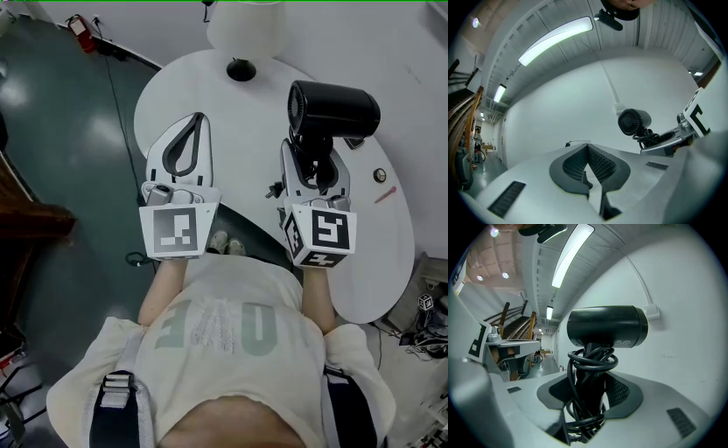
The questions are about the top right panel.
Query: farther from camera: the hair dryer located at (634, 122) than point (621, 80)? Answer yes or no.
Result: No.
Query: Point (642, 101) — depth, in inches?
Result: 21.1 inches.
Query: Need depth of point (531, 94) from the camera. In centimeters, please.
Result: 109.8 centimeters.
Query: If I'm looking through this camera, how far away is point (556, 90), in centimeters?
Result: 87.9 centimeters.
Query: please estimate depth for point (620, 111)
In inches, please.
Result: 21.0 inches.
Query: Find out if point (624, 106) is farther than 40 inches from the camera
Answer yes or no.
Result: No.
